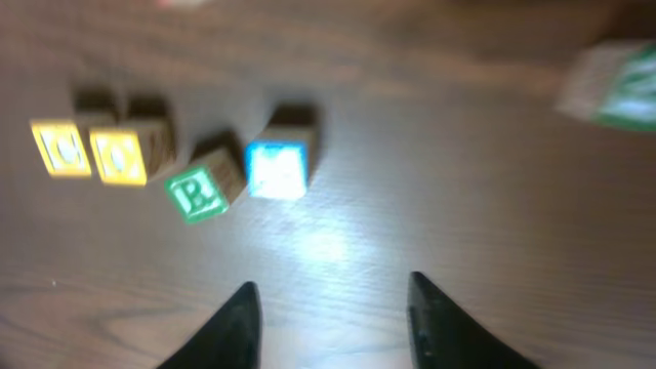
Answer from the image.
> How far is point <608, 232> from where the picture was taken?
19.5 centimetres
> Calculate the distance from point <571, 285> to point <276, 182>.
20.0 centimetres
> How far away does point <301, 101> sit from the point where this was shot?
18.9 centimetres
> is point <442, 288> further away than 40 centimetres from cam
no
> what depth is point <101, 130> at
18.6 centimetres
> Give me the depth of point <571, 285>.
21.3 centimetres
